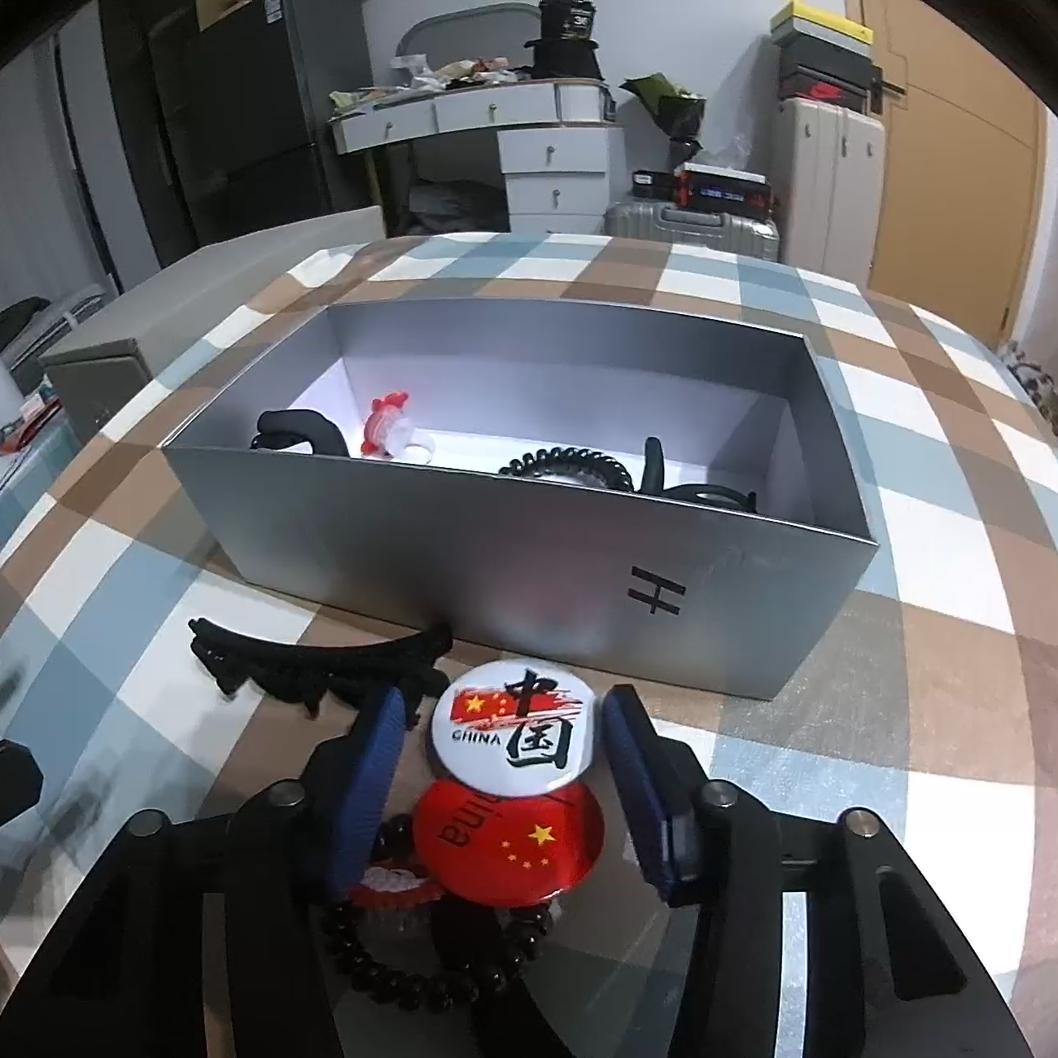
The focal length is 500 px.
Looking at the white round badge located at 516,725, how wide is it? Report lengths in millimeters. Approximately 40 millimeters.
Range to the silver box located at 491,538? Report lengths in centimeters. Roughly 10.8 centimeters from the viewpoint.
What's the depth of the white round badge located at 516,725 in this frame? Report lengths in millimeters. Looks like 116 millimeters.
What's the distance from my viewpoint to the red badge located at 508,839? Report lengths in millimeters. Around 94 millimeters.
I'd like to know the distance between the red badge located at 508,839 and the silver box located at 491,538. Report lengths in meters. It's about 0.065 meters.
